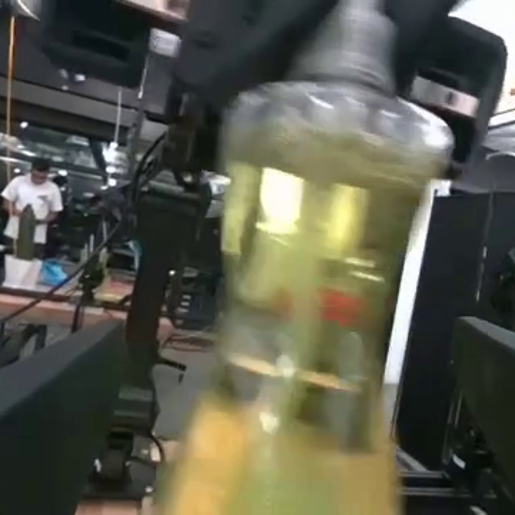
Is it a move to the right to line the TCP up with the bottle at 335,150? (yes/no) Yes.
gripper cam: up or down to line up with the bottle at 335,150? Up.
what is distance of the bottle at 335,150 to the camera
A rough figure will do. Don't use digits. Twelve centimetres.
